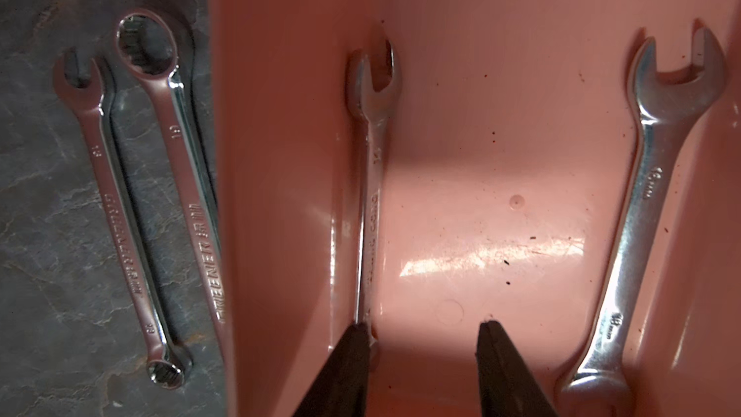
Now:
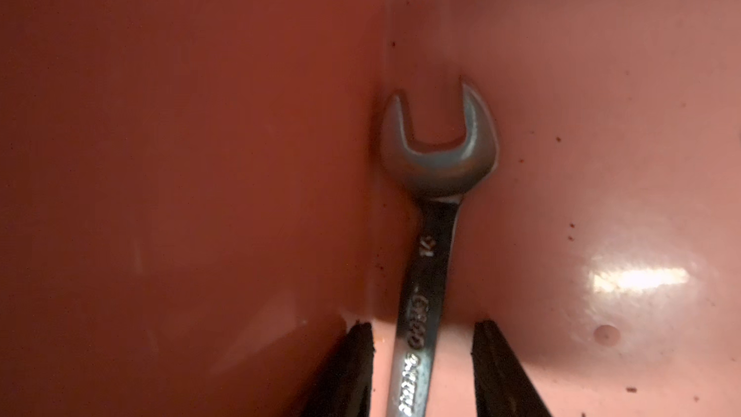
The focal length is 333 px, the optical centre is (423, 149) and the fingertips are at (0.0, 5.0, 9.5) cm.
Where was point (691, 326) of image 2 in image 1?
[563, 191]
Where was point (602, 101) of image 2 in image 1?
[505, 54]
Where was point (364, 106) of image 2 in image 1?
[344, 59]
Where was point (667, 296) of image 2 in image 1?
[549, 174]
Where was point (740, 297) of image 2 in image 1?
[587, 170]
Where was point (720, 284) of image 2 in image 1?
[576, 164]
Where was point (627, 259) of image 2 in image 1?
[525, 152]
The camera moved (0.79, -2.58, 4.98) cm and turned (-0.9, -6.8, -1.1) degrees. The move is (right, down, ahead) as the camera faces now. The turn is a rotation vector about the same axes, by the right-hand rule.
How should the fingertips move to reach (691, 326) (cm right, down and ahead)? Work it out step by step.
Match in image 1: (563, 191)
Lens distortion: small
With the camera's turn undone = (563, 191) rotated by (0.9, 6.8, 1.1) degrees = (611, 191)
Shift in y = 191 - 326 = -135 px
Pixels from centre = 191 - 149 = 42 px
Depth = (focal length * move down - pixels from centre * move ahead) / shift = (333 * (-2.58) - 42 * 4.98) / (-135) = (-859.14 - 209.16) / (-135) = -1068.3 / (-135) = 7.9 cm
Right of the camera ≈ 6.4 cm
Down from the camera ≈ 4.0 cm
Offset = (right, down, depth) - fingertips = (6.4, 4.0, 7.9) - (0.0, 5.0, 9.5) = (6.4, -1.0, -1.6) cm
Would the fingertips close on that exact spot? no
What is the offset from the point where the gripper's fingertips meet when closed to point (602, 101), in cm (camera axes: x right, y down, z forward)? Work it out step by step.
Match in image 1: (505, 54)
Lens distortion: small, but non-square pixels can throw off triangulation
Depth ≈ 7.5 cm
Right of the camera = (x - centre x) * depth / focal length = (602 - 423) * 7.5 / 333 = 4.0 cm
Down from the camera = (y - centre y) * depth / focal length = (101 - 149) * 7.5 / 333 = -1.1 cm
Offset = (right, down, depth) - fingertips = (4.0, -1.1, 7.5) - (0.0, 5.0, 9.5) = (4.0, -6.1, -2.0) cm
Would the fingertips close on that exact spot? no
